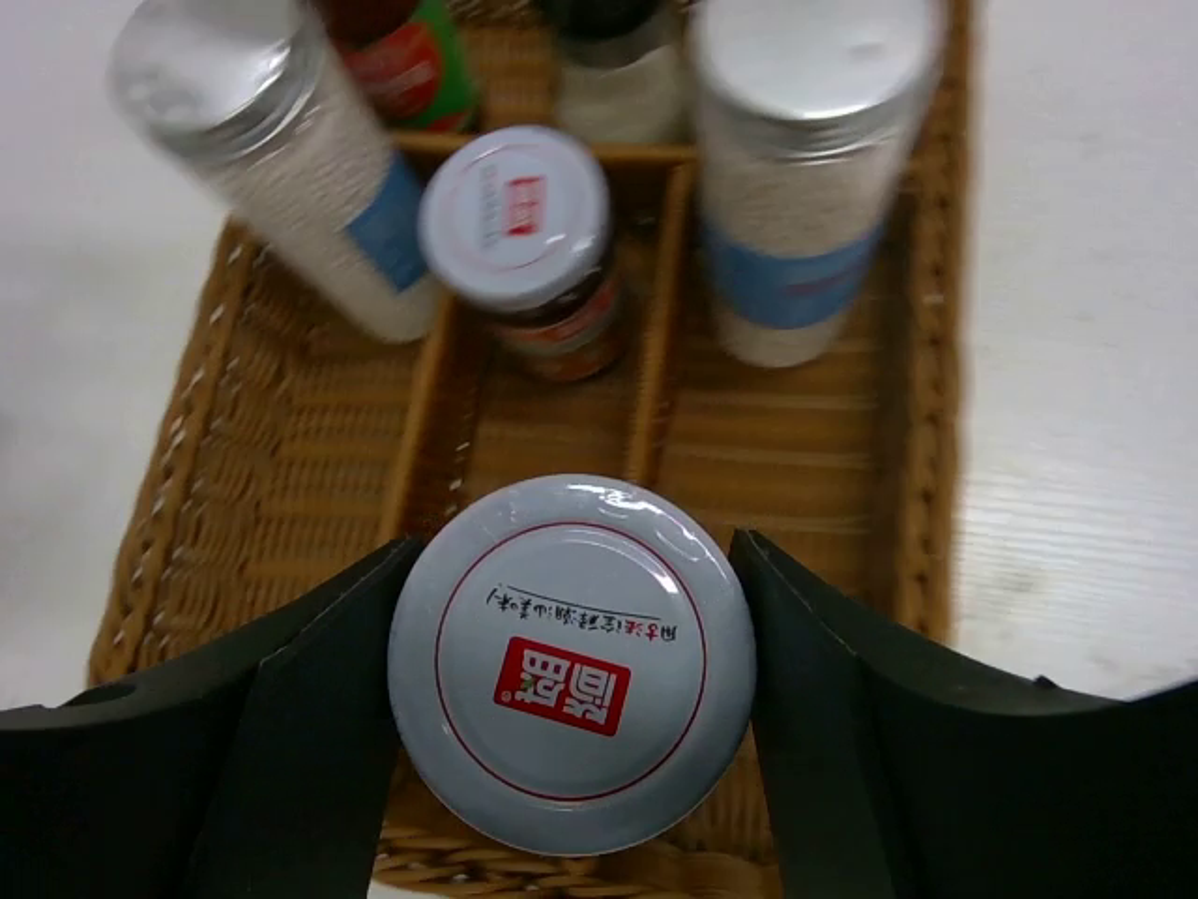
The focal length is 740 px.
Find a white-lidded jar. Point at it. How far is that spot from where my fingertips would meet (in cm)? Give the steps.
Where the fingertips would meet: at (577, 551), depth ≈ 14.9 cm
White-lidded jar: at (234, 85), depth ≈ 20.1 cm
Forward = object depth − fingertip depth = 20.1 − 14.9 = 5.2 cm
Right of the fingertips ≈ -9.6 cm
Down from the fingertips ≈ -12.1 cm
Distance = √(forward² + right² + down²) = √(5.2² + (-9.6)² + (-12.1)²) = 16.3 cm
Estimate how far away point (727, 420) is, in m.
0.307
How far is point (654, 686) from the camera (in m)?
0.117
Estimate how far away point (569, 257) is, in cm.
23.5
